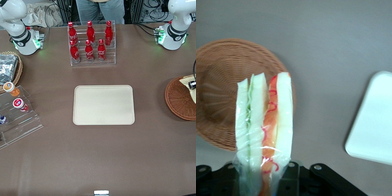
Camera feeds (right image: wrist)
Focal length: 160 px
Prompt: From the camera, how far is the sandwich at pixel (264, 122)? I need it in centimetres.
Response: 11.9 cm

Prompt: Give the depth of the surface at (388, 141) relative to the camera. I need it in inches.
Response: 19.5 in

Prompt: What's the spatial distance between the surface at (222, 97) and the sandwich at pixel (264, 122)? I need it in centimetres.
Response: 35.9 cm

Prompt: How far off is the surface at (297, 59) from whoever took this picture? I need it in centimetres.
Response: 41.8 cm

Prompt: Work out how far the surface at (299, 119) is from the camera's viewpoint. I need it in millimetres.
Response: 466 mm

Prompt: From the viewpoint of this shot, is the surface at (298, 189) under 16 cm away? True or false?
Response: True

